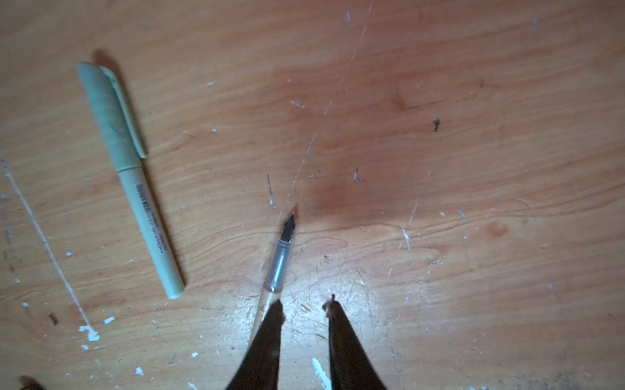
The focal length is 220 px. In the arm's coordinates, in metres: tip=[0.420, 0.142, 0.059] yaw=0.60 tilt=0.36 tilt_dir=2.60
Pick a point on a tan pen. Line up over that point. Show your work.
Tan pen: at (277, 266)
Spot straight below the gripper: (313, 266)
Error right in the picture ≈ -0.019 m
Error up in the picture ≈ 0.004 m
Picture right, in the arm's axes = (cos(yaw), sin(yaw)) = (cos(0.60), sin(0.60)) = (0.825, 0.565)
Picture up, in the arm's axes = (-sin(yaw), cos(yaw)) = (-0.565, 0.825)
Move = error right × picture right + error up × picture up = -0.019 × (0.825, 0.565) + 0.004 × (-0.565, 0.825) = (-0.018, -0.007) m
Target = tip + move = (0.420, 0.142) + (-0.018, -0.007) = (0.402, 0.135) m
Distance to move = √((-0.018)² + (-0.007)²) = 0.019 m
Lined up to begin with (within 0.02 m)? 0.019 < 0.02, so yes
